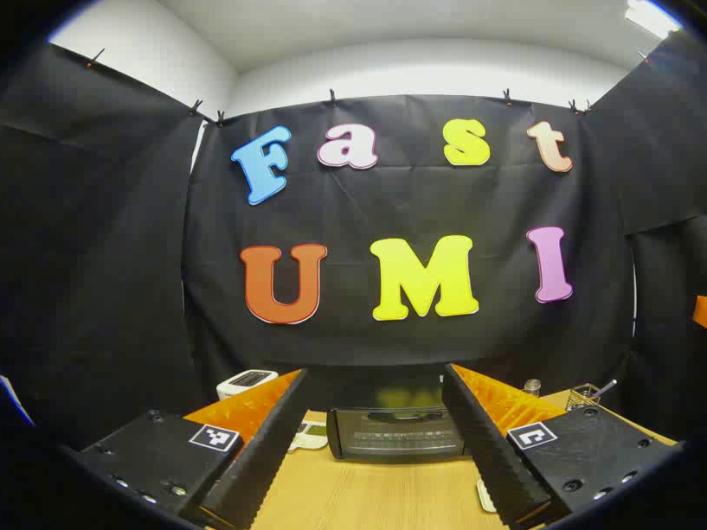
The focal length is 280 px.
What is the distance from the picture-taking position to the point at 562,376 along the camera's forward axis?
0.689 meters

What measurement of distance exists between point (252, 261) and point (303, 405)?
0.836 meters

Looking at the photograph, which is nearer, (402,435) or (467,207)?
(402,435)

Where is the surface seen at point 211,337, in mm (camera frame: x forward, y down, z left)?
(870, 298, 513)

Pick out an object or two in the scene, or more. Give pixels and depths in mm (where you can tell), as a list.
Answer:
- wooden table [365,498]
- wire basket [586,393]
- small dark electric oven [395,431]: 445 mm
- white toaster [245,383]

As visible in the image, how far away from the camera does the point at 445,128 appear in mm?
883

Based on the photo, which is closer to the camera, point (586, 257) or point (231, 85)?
point (586, 257)

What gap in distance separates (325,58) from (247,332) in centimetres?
196.5

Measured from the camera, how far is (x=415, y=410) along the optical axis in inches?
17.00

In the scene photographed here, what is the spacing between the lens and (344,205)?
0.903 m

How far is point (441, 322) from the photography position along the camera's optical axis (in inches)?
30.94

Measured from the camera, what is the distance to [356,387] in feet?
2.556

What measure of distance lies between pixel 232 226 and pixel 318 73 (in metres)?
1.377

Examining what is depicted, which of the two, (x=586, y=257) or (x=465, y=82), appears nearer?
(x=586, y=257)

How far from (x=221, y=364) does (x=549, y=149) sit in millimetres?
1547

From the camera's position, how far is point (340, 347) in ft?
2.677

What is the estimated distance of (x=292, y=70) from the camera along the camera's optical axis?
1.429m

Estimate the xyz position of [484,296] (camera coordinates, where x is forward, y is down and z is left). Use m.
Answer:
(0.777, 0.116, -0.399)
